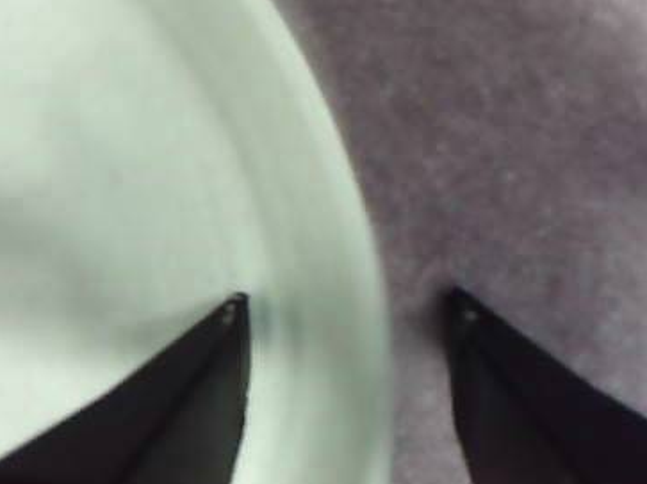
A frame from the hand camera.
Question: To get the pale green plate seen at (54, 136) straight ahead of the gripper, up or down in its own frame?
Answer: Up.

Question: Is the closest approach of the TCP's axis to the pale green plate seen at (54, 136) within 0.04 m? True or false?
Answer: False.

